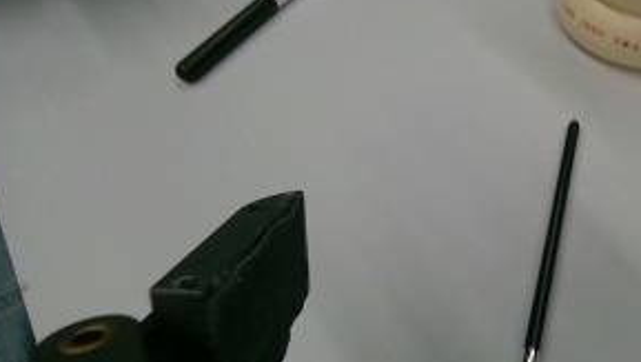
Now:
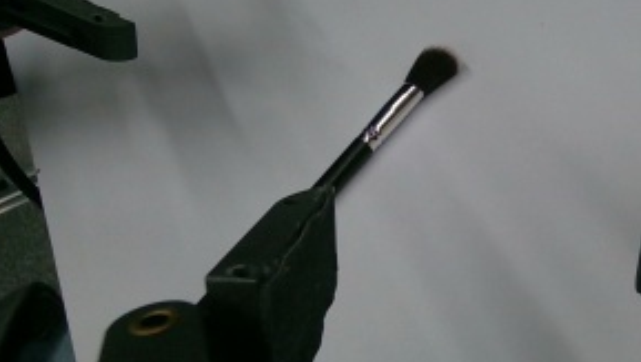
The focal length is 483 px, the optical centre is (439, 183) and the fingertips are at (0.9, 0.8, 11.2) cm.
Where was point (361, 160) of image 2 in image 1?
[266, 14]
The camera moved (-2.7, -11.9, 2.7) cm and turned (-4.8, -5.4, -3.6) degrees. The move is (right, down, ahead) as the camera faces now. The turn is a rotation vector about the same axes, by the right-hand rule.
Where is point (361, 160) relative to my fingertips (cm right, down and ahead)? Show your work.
Same point in image 1: (266, 14)
Lens distortion: small
Corrected for the turn = (266, 14) rotated by (4.8, 5.4, 3.6) degrees = (323, -37)
Shift in y = -37 - 160 = -197 px
Pixels from centre = -37 - 183 = -220 px
Depth = (focal length * move down - pixels from centre * move ahead) / shift = (483 * (-11.9) - (-220) * 2.7) / (-197) = (-5747.7 - (-594)) / (-197) = -5153.7 / (-197) = 26.2 cm
Right of the camera = (x - centre x) * depth / focal length = (361 - 439) * 26.2 / 483 = -4.2 cm
Down from the camera = (y - centre y) * depth / focal length = (160 - 183) * 26.2 / 483 = -1.2 cm
From the fingertips = (right, down, depth) - fingertips = (-4.2, -1.2, 26.2) - (0.9, 0.8, 11.2) = (-5.1, -2.0, 15.0) cm
Between the fingers? no
